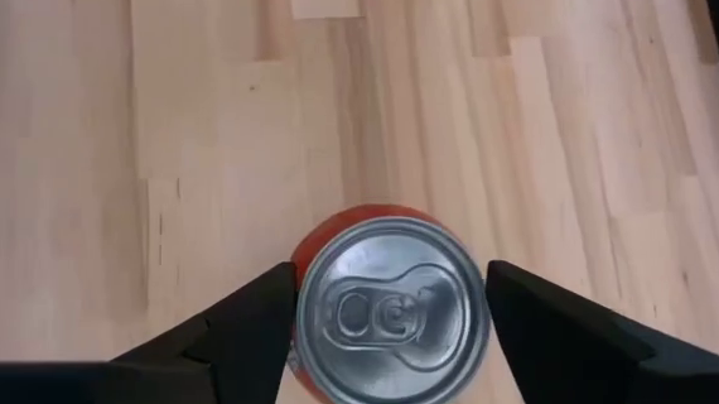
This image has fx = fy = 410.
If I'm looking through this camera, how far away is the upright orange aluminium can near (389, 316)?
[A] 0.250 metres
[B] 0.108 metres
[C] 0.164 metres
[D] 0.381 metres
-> B
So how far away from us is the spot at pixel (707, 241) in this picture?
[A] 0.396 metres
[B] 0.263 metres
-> B
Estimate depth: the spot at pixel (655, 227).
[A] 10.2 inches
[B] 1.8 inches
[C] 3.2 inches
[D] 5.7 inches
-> A
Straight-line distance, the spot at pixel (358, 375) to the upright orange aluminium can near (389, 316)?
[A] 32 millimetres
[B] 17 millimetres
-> B
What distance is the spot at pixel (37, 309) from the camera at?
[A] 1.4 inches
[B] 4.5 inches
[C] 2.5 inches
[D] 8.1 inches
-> D
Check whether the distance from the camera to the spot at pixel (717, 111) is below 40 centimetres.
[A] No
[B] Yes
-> B
